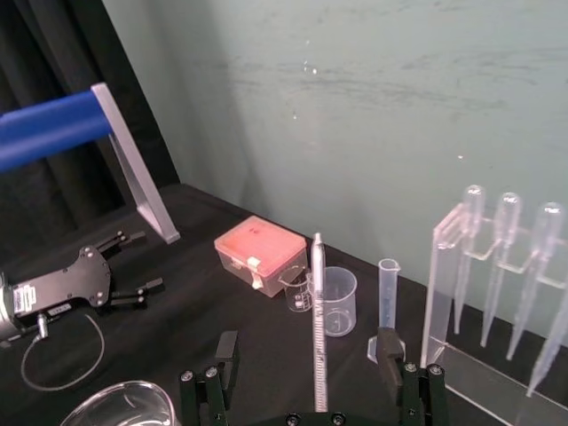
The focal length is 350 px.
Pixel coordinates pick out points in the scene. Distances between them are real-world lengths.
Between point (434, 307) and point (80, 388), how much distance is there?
41.5cm

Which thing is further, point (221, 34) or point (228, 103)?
point (228, 103)

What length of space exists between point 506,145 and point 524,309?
1.263 feet

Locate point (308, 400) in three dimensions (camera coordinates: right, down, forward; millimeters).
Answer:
(22, 190, 363)

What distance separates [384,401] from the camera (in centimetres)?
34.9

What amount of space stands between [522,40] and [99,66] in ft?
2.717

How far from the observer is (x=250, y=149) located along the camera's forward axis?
3.508 ft

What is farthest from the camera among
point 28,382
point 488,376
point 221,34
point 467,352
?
point 221,34

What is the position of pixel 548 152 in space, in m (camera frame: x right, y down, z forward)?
(0.390, -0.099, 0.516)

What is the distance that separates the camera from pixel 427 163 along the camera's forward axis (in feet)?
2.195

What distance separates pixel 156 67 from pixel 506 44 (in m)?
1.099

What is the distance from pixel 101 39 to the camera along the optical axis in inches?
31.05

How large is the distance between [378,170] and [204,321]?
0.490 metres

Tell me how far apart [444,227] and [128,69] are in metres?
0.858

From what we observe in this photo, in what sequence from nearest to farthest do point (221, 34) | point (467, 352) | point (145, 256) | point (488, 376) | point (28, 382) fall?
point (488, 376) → point (467, 352) → point (28, 382) → point (145, 256) → point (221, 34)

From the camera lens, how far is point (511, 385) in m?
0.335

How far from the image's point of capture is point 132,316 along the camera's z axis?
1.651ft

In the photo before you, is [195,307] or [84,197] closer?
[195,307]

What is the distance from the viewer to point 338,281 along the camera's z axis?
1.399ft

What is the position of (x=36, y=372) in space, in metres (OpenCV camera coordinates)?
(-0.323, 0.198, 0.446)

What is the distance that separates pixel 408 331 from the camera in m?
0.411

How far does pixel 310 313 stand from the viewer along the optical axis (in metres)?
0.458

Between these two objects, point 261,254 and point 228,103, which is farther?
point 228,103
